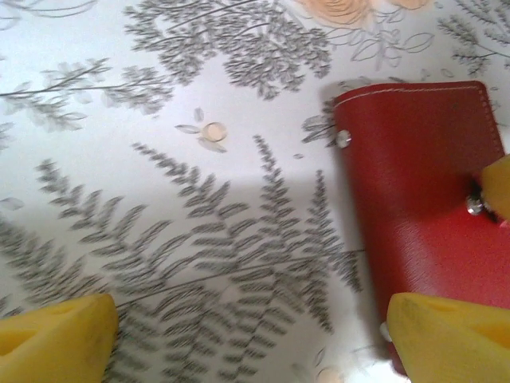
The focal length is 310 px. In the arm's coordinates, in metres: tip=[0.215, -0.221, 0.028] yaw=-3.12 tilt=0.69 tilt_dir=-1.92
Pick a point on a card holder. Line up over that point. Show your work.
Card holder: at (414, 184)
Spot straight below the gripper: (250, 298)
Error right in the image ≈ 0.057 m
Error up in the image ≈ 0.040 m
Image right, in the arm's axes = (cos(yaw), sin(yaw)) = (cos(-3.12), sin(-3.12)) = (-1.000, -0.022)
Image up, in the arm's axes = (-sin(yaw), cos(yaw)) = (0.022, -1.000)
Move = error right * image right + error up * image up = 0.057 * (-1.000, -0.022) + 0.040 * (0.022, -1.000) = (-0.056, -0.041) m
Goal = tip + move = (0.215, -0.221) + (-0.056, -0.041) = (0.159, -0.262) m
Length of the move = sqrt((-0.056)^2 + (-0.041)^2) = 0.069 m
Lined up already (within 0.02 m)? 0.069 >= 0.02, so no
